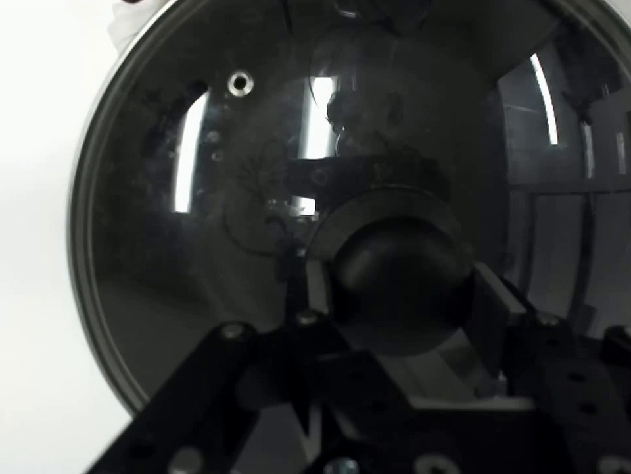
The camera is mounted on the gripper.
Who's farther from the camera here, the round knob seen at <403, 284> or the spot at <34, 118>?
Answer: The spot at <34, 118>
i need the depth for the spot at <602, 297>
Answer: 0.204 m
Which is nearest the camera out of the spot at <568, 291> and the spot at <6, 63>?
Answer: The spot at <568, 291>
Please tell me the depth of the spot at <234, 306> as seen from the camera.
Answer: 0.205 m
